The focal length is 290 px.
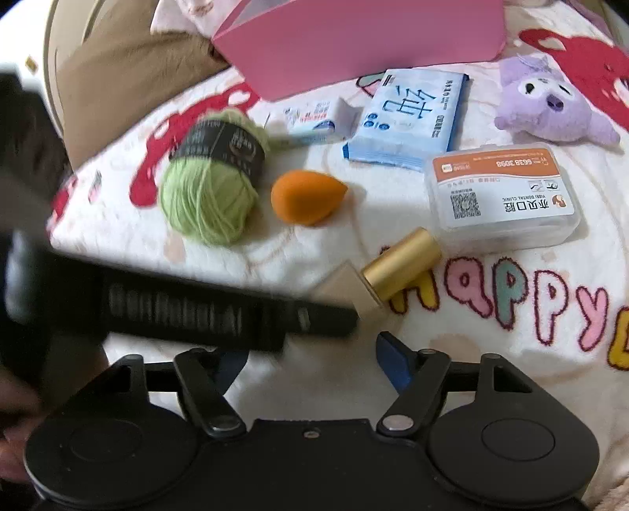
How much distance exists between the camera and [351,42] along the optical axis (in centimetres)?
20.9

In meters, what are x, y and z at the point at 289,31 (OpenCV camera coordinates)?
(-0.019, -0.221, 0.200)

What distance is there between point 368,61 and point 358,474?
312 mm

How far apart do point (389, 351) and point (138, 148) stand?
0.530 meters

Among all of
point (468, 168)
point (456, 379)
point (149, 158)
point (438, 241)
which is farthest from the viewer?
point (149, 158)

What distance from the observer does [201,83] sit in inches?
16.11

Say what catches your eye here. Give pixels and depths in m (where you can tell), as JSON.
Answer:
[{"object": "purple plush", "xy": [550, 102]}, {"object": "orange sponge", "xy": [307, 196], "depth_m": 0.191}, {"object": "clear floss box", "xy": [503, 196]}, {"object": "green yarn ball", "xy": [208, 196], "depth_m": 0.192}, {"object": "small white carton", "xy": [314, 117], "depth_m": 0.230}, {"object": "blue wipes pack", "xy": [409, 117], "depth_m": 0.191}]

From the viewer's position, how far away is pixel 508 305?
5.18 inches

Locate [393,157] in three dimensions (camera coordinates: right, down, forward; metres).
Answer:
(0.060, -0.082, 0.192)

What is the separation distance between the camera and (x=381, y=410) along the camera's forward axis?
0.462 ft

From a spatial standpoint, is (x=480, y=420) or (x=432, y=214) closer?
(x=480, y=420)

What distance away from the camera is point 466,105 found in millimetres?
187

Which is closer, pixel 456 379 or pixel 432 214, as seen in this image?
pixel 456 379

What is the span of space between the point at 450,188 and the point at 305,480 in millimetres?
150

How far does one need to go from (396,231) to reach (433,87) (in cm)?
14.1

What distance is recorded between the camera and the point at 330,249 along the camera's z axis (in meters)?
0.195

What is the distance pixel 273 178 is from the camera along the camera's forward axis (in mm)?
246

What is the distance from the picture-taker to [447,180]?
5.64 inches
